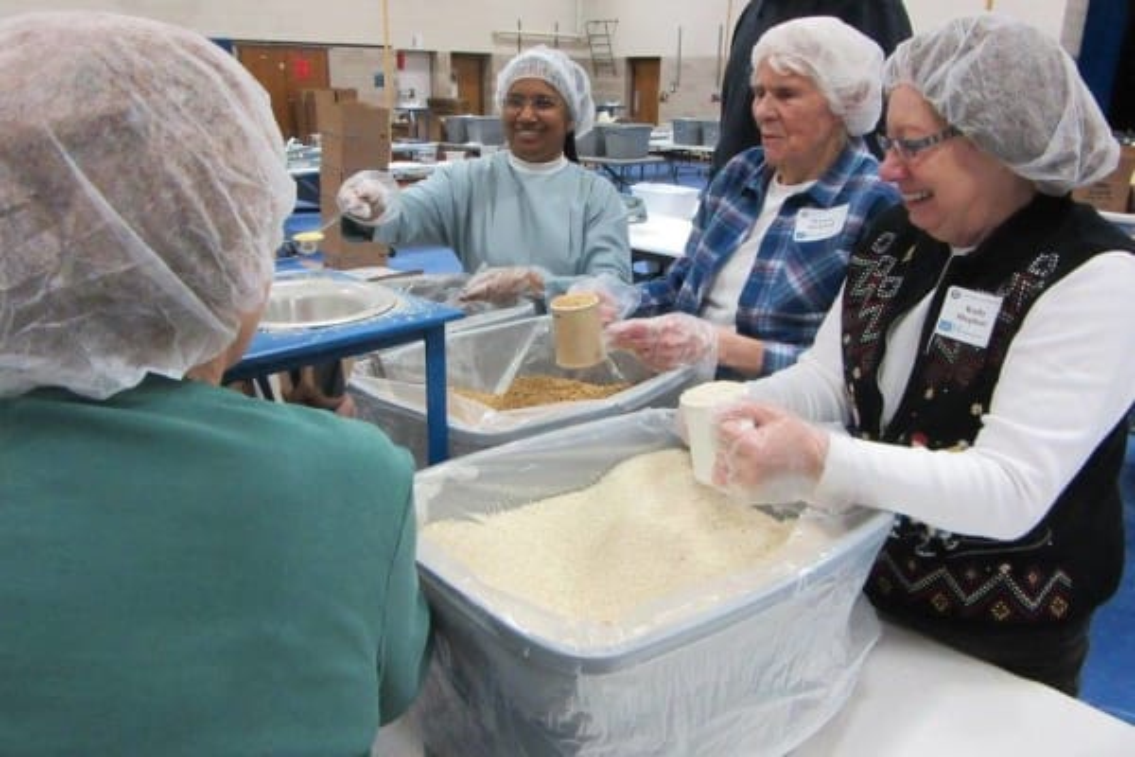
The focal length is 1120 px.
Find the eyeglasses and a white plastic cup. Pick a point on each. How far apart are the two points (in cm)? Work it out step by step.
Eyeglasses: at (916, 144), depth ≈ 139.6 cm
White plastic cup: at (704, 422), depth ≈ 140.9 cm
Gap across the image ≈ 43.5 cm
Depth gap = 140.9 - 139.6 = 1.3 cm
Distance = sqrt(gap across the image^2 + depth gap^2) = sqrt(43.5^2 + 1.3^2) = 43.5 cm
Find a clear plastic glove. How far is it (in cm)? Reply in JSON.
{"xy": [668, 341], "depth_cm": 181.6}
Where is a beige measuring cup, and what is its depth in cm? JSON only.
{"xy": [577, 330], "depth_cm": 173.7}
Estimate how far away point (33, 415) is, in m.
0.94
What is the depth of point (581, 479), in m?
1.50
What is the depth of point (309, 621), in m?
0.99
